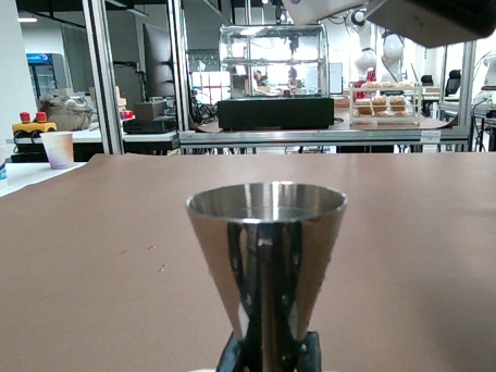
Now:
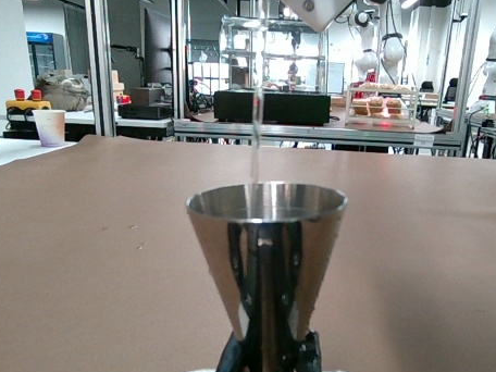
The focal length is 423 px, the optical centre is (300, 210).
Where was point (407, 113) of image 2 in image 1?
[411, 110]
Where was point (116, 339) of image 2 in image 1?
[150, 370]
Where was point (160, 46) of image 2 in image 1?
[160, 59]
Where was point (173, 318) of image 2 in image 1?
[205, 343]
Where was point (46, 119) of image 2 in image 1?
[54, 141]
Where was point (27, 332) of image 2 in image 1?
[59, 368]
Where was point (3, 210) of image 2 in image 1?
[21, 238]
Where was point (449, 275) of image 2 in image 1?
[479, 279]
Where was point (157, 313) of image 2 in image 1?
[187, 339]
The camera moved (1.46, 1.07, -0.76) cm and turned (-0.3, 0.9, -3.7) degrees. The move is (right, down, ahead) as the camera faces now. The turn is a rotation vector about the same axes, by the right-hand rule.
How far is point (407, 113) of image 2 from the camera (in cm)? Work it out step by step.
Match in image 1: (411, 110)
Lens distortion: small
Without the rotation = (411, 110) rotated by (0.3, -0.9, 3.7) degrees = (410, 115)
Disparity in x = 410 - 407 = 3 px, too small to triangulate
Depth by eye ≈ 195.0 cm
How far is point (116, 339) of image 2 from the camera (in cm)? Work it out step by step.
Match in image 1: (150, 370)
Lens distortion: small
Without the rotation = (150, 370) rotated by (0.3, -0.9, 3.7) degrees = (133, 358)
Disparity in y = 358 - 339 = 19 px
Pixels from centre = 358 - 210 = 148 px
Depth = (focal length · move down - pixels from centre · move ahead) / disparity = (423 · 1.07 - 148 · (-0.76)) / 19 = (452.61 - (-112.48)) / 19 = 565.09 / 19 = 29.7 cm
